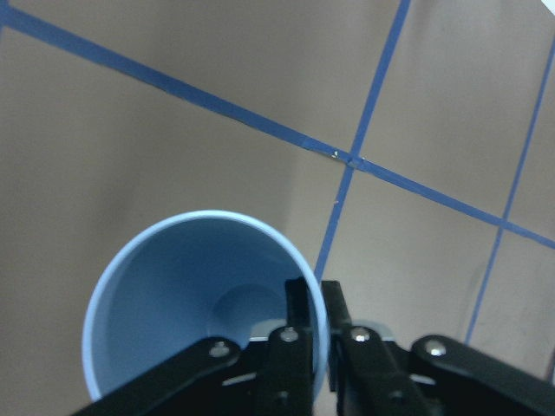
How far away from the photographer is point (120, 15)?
0.222m

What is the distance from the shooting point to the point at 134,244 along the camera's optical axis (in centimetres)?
15.5

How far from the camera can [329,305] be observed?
13.4 centimetres

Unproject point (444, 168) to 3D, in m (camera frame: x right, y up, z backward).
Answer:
(0.154, 0.037, -0.390)

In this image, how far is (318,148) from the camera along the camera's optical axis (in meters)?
0.309

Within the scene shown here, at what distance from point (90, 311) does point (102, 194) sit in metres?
0.110

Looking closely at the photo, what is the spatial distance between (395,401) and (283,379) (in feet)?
0.077

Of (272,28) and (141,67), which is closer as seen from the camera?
(141,67)

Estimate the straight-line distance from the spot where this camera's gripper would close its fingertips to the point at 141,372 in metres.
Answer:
0.074

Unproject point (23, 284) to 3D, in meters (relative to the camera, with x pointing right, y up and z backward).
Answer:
(-0.145, -0.044, -0.225)

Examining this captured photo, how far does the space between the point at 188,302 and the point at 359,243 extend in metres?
0.190

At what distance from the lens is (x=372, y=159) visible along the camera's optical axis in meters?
0.341

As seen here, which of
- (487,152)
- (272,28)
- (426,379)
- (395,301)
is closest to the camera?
(426,379)

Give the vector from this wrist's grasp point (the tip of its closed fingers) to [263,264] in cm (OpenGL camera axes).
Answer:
(-2.2, 0.9, -4.4)

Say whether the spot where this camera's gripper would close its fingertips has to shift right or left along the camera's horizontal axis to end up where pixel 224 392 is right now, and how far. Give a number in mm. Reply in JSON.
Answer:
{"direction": "left", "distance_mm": 27}

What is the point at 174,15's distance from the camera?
23.7 cm

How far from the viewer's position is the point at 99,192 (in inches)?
9.27

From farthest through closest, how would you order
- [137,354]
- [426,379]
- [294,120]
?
[294,120] → [137,354] → [426,379]

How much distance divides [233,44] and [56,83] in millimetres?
106

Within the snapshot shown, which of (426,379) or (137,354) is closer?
(426,379)

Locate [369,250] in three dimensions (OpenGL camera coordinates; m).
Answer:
(0.075, -0.038, -0.359)

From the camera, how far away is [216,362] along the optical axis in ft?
0.334

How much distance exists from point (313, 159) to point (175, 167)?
10.6 centimetres

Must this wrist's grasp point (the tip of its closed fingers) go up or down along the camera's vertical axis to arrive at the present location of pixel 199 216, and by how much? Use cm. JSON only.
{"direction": "up", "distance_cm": 3.5}

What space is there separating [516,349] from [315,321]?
0.517 metres

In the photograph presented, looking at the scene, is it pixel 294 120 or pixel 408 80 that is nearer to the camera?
pixel 294 120

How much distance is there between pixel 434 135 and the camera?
1.230ft
